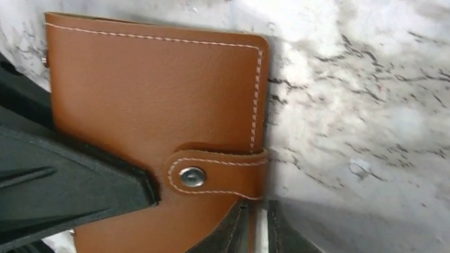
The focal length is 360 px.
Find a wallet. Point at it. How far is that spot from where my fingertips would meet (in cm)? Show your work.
Where the fingertips would meet: pixel (260, 209), depth ~ 14.9 cm
Wallet: pixel (167, 97), depth ~ 12.7 cm
Forward = object depth - fingertip depth = 12.7 - 14.9 = -2.2 cm
Right of the fingertips ~ -3.2 cm
Down from the fingertips ~ -4.2 cm
Total distance = sqrt(forward**2 + right**2 + down**2) = sqrt((-2.2)**2 + (-3.2)**2 + (-4.2)**2) = 5.7 cm
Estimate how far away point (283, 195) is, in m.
0.15
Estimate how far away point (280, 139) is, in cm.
13.8
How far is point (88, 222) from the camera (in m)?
0.14
